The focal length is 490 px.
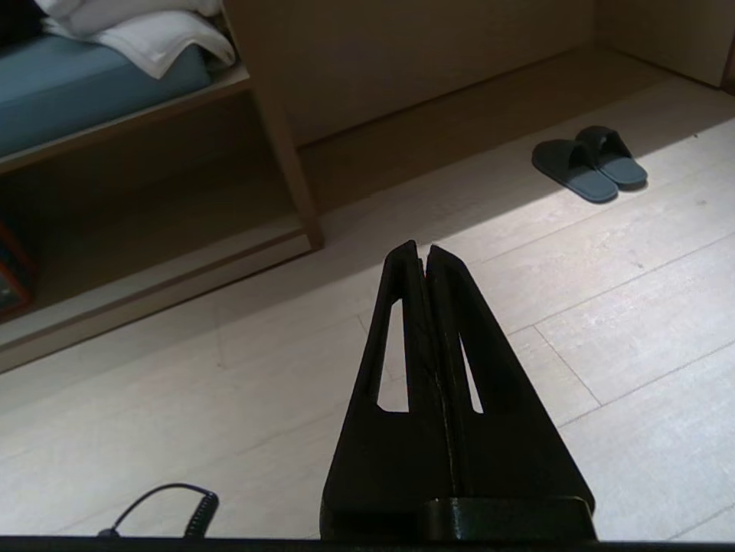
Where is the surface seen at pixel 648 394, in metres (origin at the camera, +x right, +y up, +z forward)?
(0.444, -0.187, 0.762)

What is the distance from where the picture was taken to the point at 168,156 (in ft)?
4.66

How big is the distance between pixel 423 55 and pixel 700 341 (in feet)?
3.77

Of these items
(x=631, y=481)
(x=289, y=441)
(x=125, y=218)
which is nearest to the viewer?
(x=631, y=481)

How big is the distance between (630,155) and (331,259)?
76.8cm

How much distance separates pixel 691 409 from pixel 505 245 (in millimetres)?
479

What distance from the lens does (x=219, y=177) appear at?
1397 millimetres

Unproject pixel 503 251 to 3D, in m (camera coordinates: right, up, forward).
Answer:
(0.296, 0.055, 1.066)

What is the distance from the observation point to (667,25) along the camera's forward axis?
1397mm

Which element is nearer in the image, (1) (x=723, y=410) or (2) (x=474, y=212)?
(1) (x=723, y=410)

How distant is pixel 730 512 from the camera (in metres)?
0.62

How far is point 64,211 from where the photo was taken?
4.656 ft

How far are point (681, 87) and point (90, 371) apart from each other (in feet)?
5.58

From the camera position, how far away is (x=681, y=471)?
2.200 feet

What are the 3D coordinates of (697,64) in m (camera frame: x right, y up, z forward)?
(0.932, 0.596, 1.353)

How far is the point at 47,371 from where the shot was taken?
3.584ft

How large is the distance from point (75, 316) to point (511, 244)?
96.6 cm

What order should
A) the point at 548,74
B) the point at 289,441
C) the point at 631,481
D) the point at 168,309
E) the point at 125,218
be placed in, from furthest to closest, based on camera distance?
the point at 548,74 → the point at 125,218 → the point at 168,309 → the point at 289,441 → the point at 631,481

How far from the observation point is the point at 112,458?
89.3cm

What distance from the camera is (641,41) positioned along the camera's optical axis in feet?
4.92

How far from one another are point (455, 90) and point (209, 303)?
3.497 ft

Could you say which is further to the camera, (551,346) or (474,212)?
(474,212)

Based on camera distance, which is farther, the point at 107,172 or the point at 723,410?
the point at 107,172
